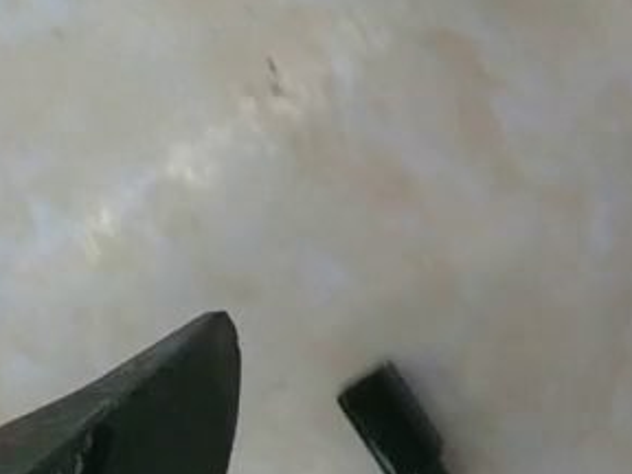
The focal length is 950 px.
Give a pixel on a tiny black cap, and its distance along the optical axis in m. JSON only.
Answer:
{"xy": [400, 435], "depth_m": 0.207}

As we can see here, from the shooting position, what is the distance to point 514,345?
0.208 metres

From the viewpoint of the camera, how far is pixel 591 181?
203mm

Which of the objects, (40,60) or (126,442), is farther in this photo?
(40,60)

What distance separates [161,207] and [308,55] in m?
0.047

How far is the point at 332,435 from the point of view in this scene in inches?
8.56

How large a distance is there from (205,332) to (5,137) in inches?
4.26

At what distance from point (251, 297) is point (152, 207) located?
30 millimetres

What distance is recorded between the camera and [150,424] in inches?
4.48

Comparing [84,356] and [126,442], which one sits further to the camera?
[84,356]

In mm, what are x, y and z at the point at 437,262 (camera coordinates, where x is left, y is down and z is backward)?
(-27, 6, -210)

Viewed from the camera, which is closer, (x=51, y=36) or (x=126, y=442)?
(x=126, y=442)

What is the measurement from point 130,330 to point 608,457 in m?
0.111

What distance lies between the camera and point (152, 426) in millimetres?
115

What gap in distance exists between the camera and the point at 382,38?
0.209 meters

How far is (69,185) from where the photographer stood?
0.738 feet

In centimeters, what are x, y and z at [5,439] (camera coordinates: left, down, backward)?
(3.0, 2.0, -10.3)

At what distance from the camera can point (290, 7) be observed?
213mm
